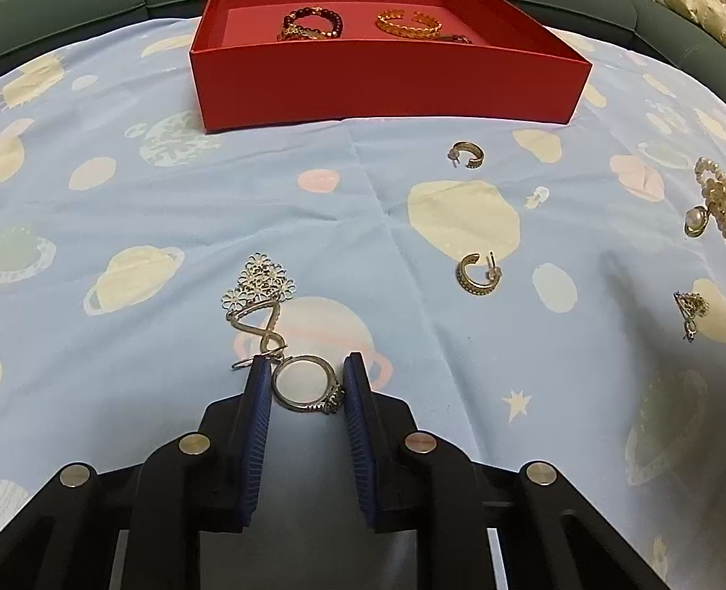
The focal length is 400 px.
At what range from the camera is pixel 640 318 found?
153mm

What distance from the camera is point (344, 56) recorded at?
172 millimetres

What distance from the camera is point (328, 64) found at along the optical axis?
0.569 feet

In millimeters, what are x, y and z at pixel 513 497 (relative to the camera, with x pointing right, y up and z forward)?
(32, -41, 70)

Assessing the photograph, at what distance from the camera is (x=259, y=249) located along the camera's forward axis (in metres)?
0.15

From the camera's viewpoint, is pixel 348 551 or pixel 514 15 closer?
pixel 348 551

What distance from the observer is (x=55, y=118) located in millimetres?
199

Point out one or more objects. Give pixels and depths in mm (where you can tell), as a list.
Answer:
- red box [372, 88]: 191 mm
- silver flower earring [261, 297]: 143 mm
- silver ring [308, 385]

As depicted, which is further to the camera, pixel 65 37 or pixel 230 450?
pixel 65 37

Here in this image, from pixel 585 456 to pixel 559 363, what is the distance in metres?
0.04

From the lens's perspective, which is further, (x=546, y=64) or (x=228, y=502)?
(x=546, y=64)

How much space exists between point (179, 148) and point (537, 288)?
187 mm

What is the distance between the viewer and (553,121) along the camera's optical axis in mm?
231

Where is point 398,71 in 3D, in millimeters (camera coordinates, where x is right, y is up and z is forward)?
(21, 115, 185)

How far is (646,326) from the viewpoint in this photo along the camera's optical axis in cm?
15.1

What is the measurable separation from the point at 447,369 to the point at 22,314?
173 mm

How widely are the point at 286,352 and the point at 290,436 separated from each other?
29 mm

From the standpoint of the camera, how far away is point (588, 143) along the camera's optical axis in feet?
0.73
